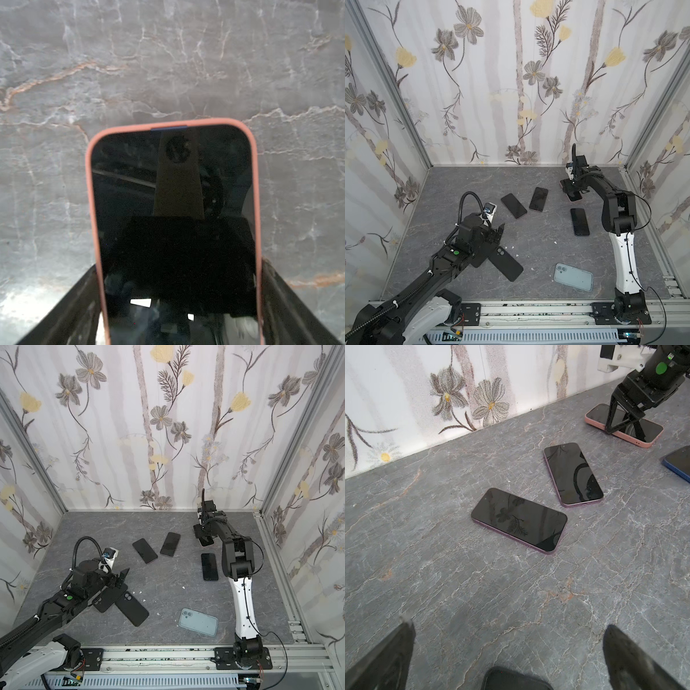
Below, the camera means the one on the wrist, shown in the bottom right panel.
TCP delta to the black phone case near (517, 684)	1.0 centimetres to the right, 14.4 centimetres down, 4.8 centimetres forward
